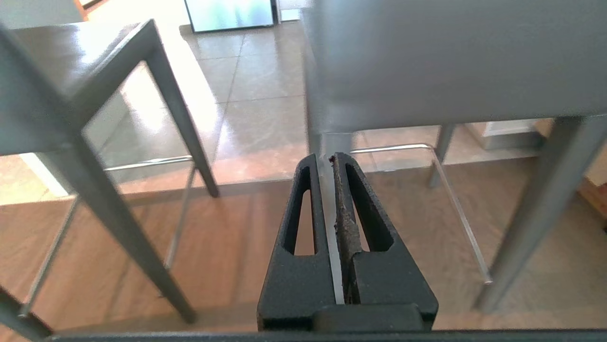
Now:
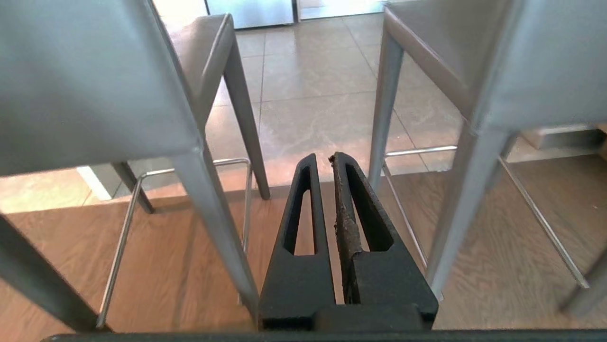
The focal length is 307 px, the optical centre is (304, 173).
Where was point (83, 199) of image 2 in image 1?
[40, 195]
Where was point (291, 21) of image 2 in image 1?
[270, 22]
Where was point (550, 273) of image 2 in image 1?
[475, 271]
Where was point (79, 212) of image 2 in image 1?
[34, 208]
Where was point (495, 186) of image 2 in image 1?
[439, 186]
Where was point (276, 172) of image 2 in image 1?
[228, 171]
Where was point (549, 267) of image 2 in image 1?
[475, 265]
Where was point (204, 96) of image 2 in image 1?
[84, 97]
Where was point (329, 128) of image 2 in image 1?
[288, 129]
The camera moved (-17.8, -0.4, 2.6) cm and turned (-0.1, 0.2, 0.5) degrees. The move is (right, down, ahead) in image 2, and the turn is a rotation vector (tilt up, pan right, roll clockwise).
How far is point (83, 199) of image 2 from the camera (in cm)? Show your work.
In image 1: (40, 195)
Lens distortion: small
With the camera's turn undone = (40, 195) rotated by (0.1, -0.2, -0.5) degrees = (38, 197)
Parallax in x = 38 - 83 = -45 px
Pixels from centre = 38 - 304 = -266 px
Depth = (focal length × move right - pixels from centre × move ahead) / parallax = (307 × (-17.8) - (-266) × 2.6) / (-45) = (-5464.6 - (-691.6)) / (-45) = -4773 / (-45) = 106.1 cm
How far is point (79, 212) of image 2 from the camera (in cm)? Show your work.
In image 1: (34, 208)
Lens distortion: small
With the camera's turn undone = (34, 208) rotated by (0.1, -0.2, -0.5) degrees = (32, 210)
Parallax in x = 32 - 79 = -47 px
Pixels from centre = 32 - 304 = -272 px
Depth = (focal length × move right - pixels from centre × move ahead) / parallax = (307 × (-17.8) - (-272) × 2.6) / (-47) = (-5464.6 - (-707.2)) / (-47) = -4757.4 / (-47) = 101.2 cm
